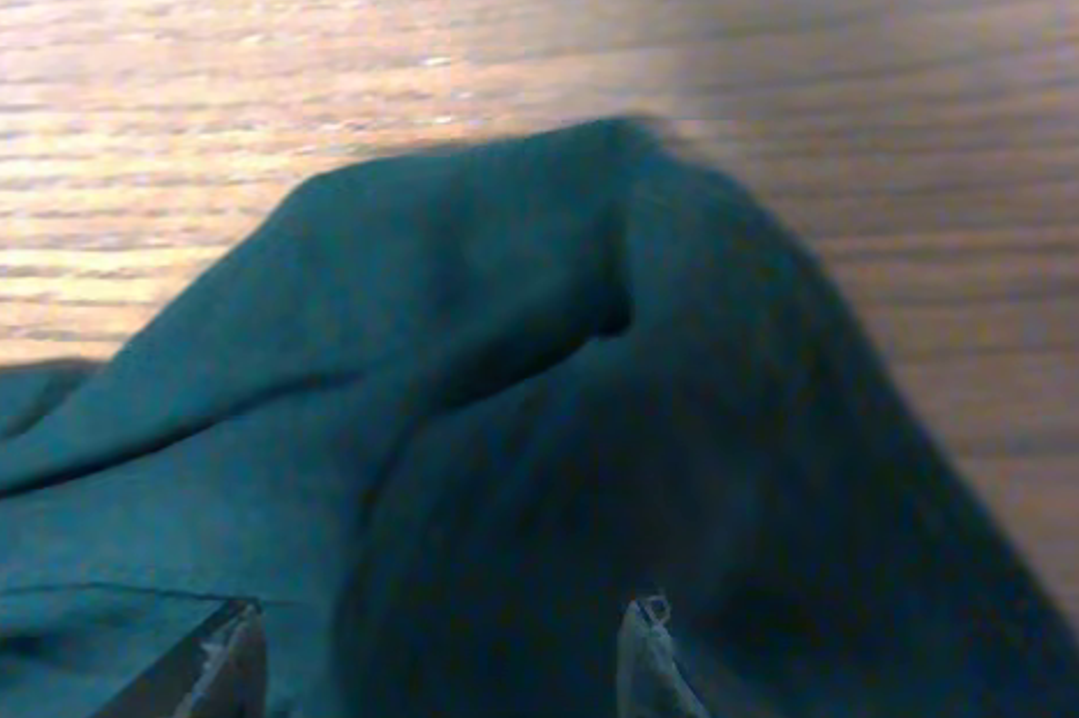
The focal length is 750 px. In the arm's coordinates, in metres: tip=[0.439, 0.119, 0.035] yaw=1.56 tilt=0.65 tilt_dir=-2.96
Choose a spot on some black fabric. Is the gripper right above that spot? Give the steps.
Black fabric: at (509, 402)
Where the gripper would land: (478, 624)
Gap right in the image ≈ 0.007 m
Gap up in the image ≈ 0.040 m
Image right, in the arm's axes = (cos(yaw), sin(yaw)) = (cos(1.56), sin(1.56)) = (0.011, 1.000)
Image up, in the arm's axes = (-sin(yaw), cos(yaw)) = (-1.000, 0.011)
Move = gap right × image right + gap up × image up = 0.007 × (0.011, 1.000) + 0.040 × (-1.000, 0.011) = (-0.040, 0.007) m
New position = tip + move = (0.439, 0.119) + (-0.040, 0.007) = (0.399, 0.126) m
Distance to move = √((-0.040)² + 0.007²) = 0.041 m
Lined up (within 0.02 m)? 0.041 ≥ 0.02, so no
